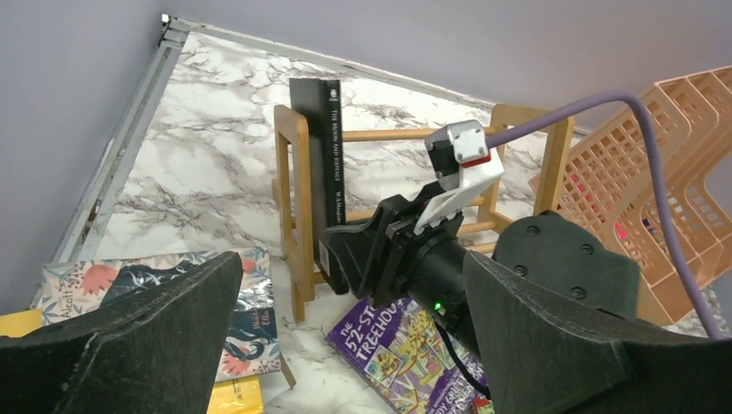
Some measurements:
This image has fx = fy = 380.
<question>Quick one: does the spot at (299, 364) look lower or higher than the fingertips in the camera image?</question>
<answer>In the camera image, the spot at (299, 364) appears lower than the fingertips.</answer>
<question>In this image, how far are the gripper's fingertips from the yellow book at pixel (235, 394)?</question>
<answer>The gap is 11.6 inches.</answer>
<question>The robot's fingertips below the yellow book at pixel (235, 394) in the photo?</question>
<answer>No.</answer>
